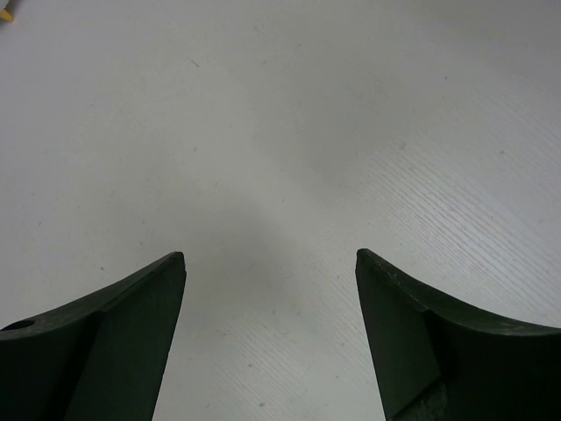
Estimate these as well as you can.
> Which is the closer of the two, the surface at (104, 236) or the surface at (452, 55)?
surface at (452, 55)
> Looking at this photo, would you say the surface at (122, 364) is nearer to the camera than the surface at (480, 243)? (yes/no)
yes
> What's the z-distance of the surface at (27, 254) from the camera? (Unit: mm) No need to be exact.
349
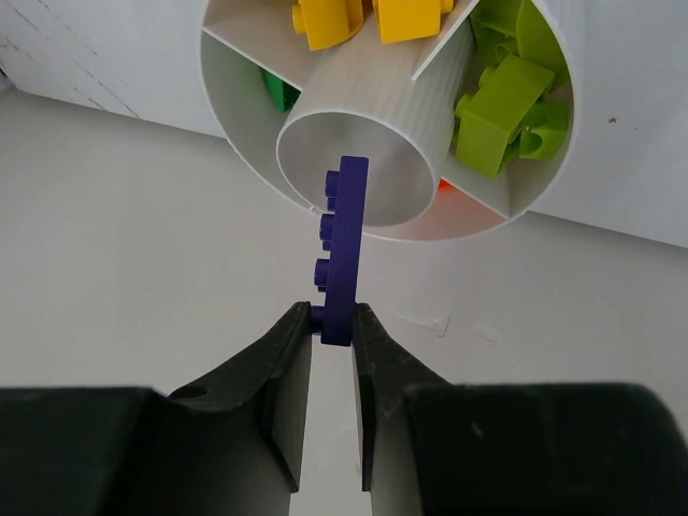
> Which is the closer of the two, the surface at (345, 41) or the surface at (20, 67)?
surface at (345, 41)
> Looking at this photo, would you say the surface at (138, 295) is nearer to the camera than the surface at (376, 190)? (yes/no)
no
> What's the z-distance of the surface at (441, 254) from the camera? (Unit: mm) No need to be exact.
310
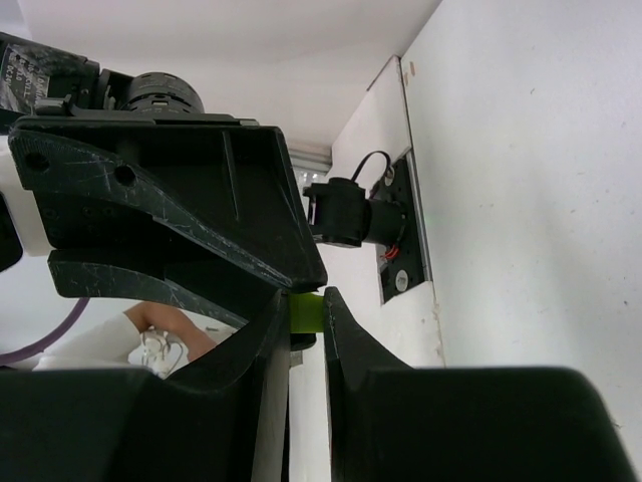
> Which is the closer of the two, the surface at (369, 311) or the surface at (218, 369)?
surface at (218, 369)
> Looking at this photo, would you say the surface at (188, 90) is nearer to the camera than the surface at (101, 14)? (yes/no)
yes
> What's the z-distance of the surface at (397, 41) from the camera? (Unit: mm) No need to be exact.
632
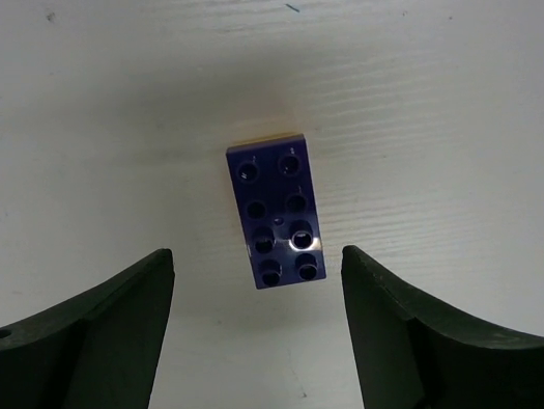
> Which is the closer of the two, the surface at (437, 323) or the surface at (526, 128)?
surface at (437, 323)
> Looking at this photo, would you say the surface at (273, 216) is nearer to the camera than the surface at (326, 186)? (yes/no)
yes
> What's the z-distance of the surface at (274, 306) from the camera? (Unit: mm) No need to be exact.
219
